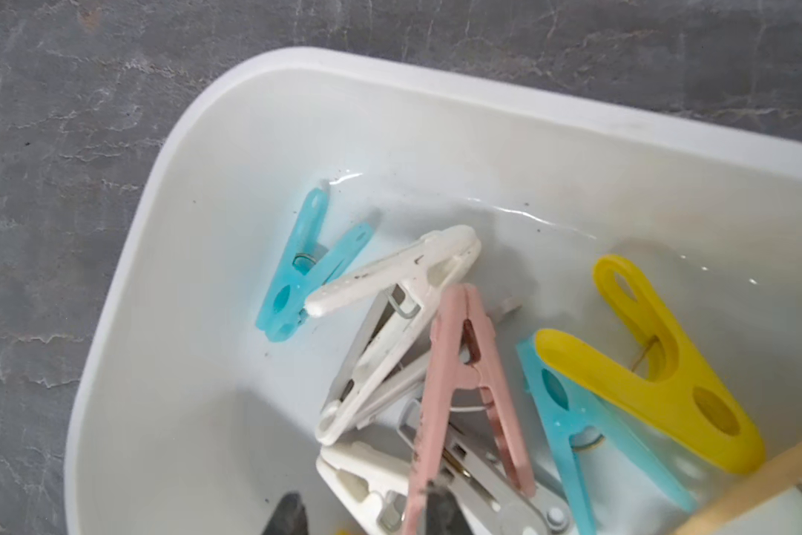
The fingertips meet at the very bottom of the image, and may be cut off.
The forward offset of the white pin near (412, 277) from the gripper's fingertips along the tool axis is 73mm.
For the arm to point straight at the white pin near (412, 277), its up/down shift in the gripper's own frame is 8mm up.
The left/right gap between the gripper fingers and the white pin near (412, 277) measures 17mm right.
